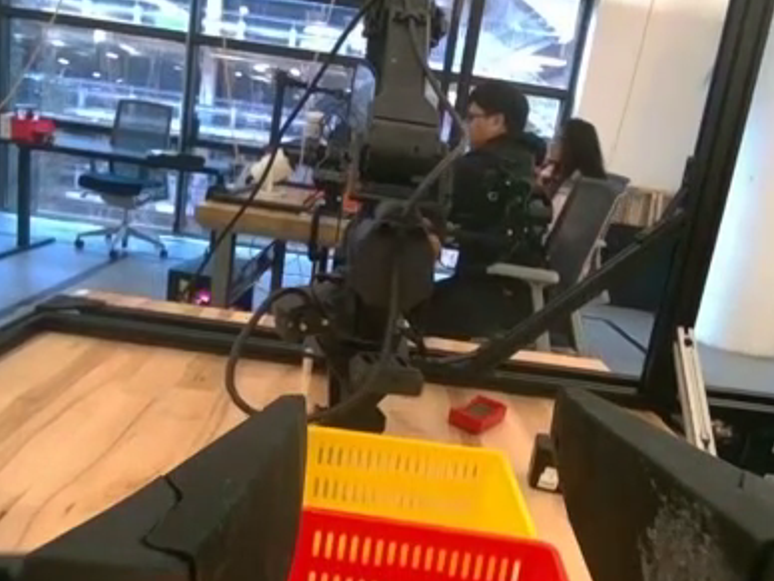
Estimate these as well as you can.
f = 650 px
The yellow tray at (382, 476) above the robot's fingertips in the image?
no

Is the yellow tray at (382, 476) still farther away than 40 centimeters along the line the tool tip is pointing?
no

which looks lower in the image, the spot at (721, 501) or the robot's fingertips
the spot at (721, 501)

